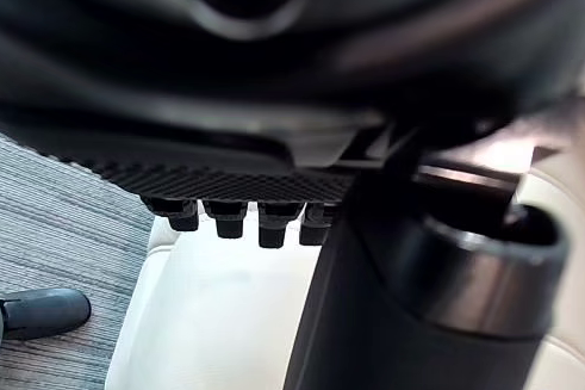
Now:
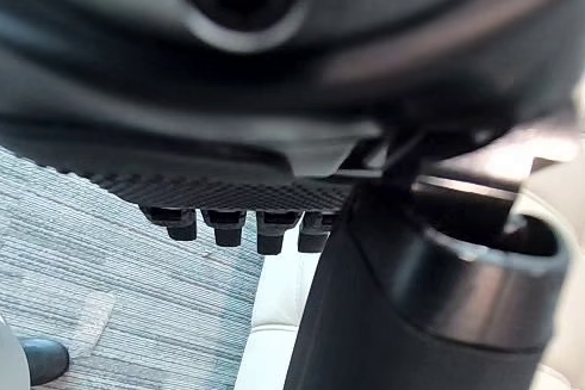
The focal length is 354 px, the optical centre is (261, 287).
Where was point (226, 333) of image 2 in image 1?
[130, 267]
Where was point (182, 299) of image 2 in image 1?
[74, 226]
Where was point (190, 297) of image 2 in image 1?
[83, 224]
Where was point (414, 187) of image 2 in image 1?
moved
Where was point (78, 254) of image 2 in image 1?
out of view
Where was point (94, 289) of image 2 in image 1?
out of view
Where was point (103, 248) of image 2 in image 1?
out of view
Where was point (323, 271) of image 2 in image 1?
on the gripper
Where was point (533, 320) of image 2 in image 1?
on the gripper
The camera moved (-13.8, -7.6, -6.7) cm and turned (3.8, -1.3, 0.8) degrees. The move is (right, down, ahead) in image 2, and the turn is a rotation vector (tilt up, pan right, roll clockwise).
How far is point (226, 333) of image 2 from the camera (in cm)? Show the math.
In image 1: (130, 267)
Lens distortion: small
With the camera's turn undone = (130, 267) rotated by (-3.8, 1.3, -0.8) degrees = (139, 292)
Shift in x = 139 - 226 = -87 px
Pixels from centre = 139 - 261 = -122 px
Depth = (focal length * move right - pixels from centre * move ahead) / shift = (354 * (-13.8) - (-122) * (-6.7)) / (-87) = (-4885.2 - 817.4) / (-87) = -5702.6 / (-87) = 65.5 cm
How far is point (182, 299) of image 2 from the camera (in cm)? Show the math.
In image 1: (74, 226)
Lens distortion: small
With the camera's turn undone = (74, 226) rotated by (-3.8, 1.3, -0.8) degrees = (85, 253)
Shift in x = 85 - 182 = -97 px
Pixels from centre = 85 - 261 = -176 px
Depth = (focal length * move right - pixels from centre * move ahead) / shift = (354 * (-13.8) - (-176) * (-6.7)) / (-97) = (-4885.2 - 1179.2) / (-97) = -6064.4 / (-97) = 62.5 cm
